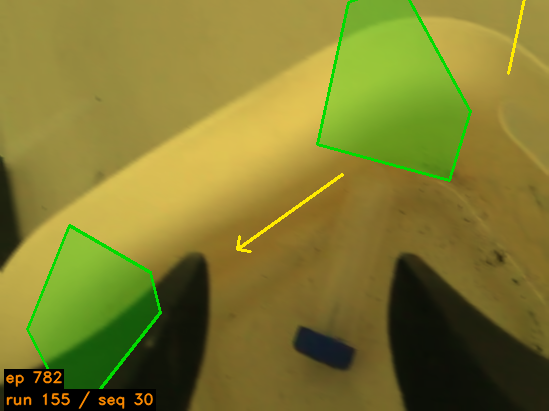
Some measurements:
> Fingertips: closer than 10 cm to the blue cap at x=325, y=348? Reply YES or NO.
NO
